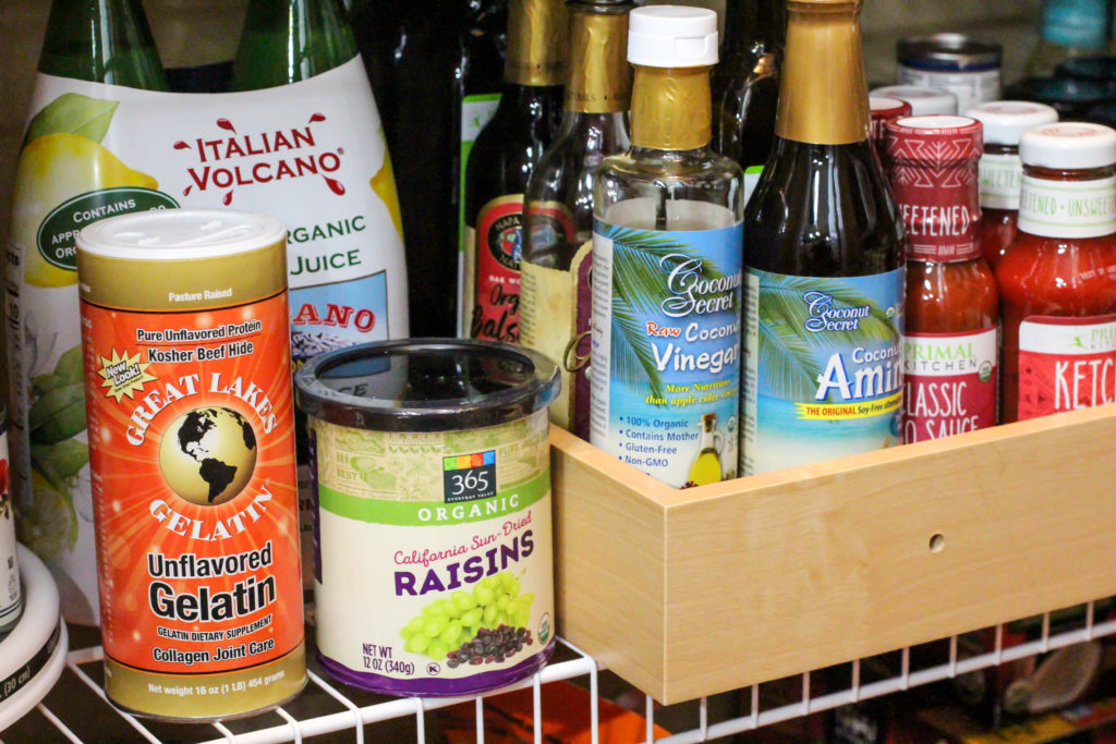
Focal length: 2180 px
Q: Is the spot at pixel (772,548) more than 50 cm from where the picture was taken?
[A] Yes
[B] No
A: A
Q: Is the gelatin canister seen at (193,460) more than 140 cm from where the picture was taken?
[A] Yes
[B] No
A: B
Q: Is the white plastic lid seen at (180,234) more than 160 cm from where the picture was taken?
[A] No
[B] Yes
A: A
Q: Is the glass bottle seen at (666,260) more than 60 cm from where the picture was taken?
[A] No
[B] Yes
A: B
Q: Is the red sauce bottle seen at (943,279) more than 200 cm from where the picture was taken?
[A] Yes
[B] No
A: B
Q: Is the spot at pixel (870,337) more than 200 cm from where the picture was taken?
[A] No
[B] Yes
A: A
